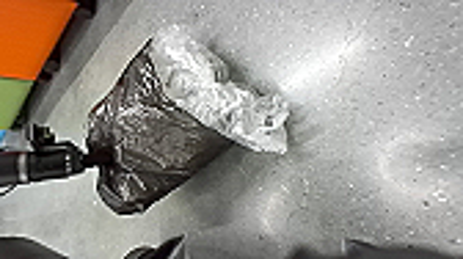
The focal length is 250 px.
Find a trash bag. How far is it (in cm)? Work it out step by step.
Position in the image: (161, 147)
Endpoints: (107, 97), (178, 185)
Apparent size = √((178 − 107)² + (185 − 97)²) = 113 px
Real size ≈ 22.7 cm
Distance from the camera = focal length × real size ÷ apparent size = 250 × 22.7 ÷ 113 = 50.2 cm
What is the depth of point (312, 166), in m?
0.448
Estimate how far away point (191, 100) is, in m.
0.390
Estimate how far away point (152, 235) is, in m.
0.736
